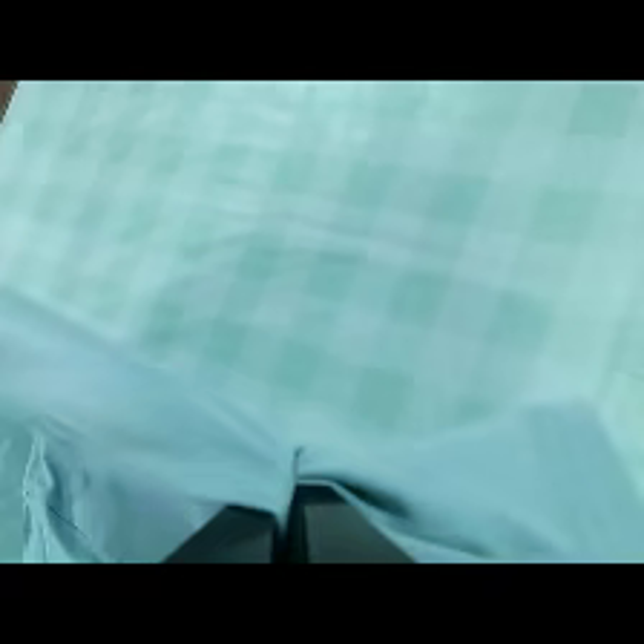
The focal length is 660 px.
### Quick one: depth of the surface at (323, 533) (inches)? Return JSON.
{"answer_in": 5.8}

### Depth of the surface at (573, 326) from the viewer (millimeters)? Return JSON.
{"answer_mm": 414}

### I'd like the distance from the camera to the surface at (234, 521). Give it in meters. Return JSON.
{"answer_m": 0.151}

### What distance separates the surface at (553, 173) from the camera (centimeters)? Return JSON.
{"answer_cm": 45.0}

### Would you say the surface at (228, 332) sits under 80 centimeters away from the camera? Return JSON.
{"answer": true}

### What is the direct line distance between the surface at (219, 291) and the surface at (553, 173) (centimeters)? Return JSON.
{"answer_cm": 24.7}

